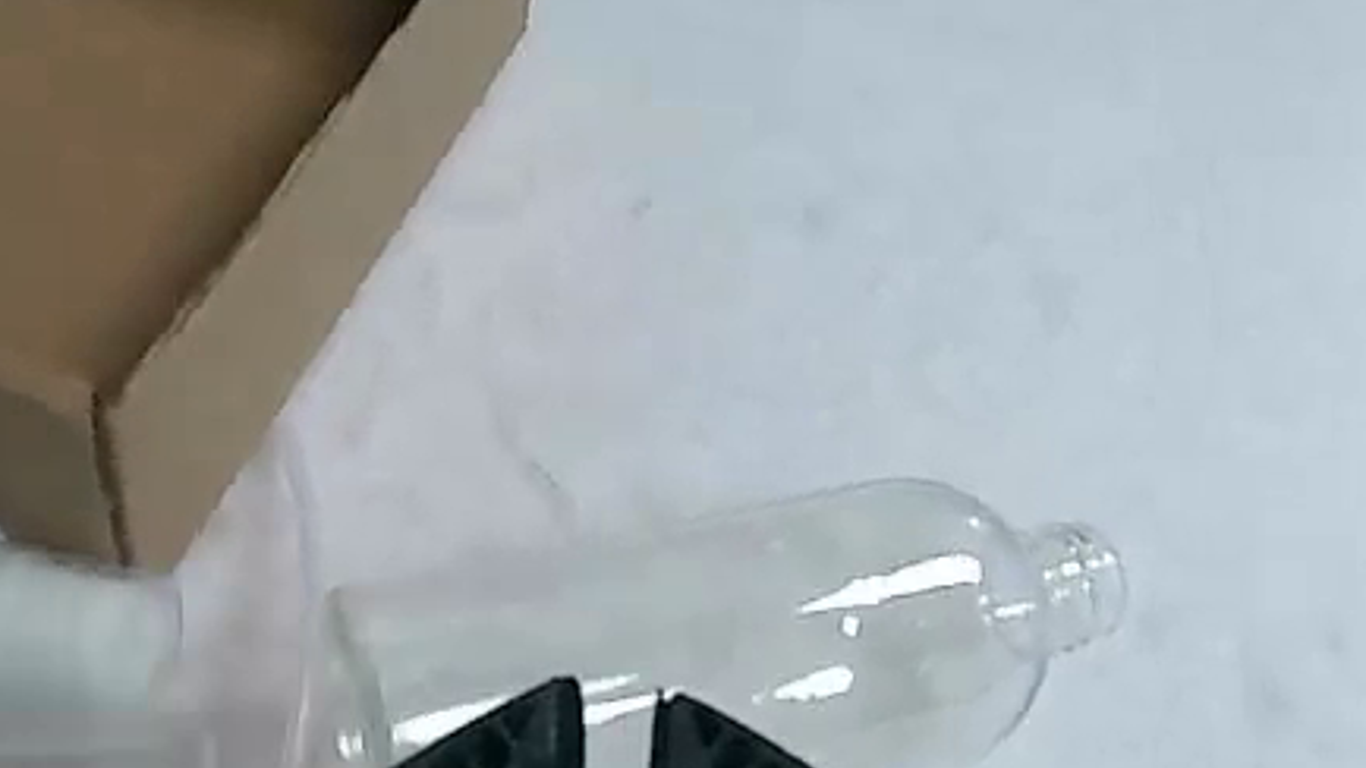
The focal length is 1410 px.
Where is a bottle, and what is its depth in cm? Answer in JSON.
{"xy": [829, 618], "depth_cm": 22.7}
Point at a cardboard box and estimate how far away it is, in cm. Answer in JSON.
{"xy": [61, 165], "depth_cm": 24.5}
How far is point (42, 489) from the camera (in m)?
0.17
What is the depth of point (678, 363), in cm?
25.1
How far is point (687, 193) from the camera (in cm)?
27.5
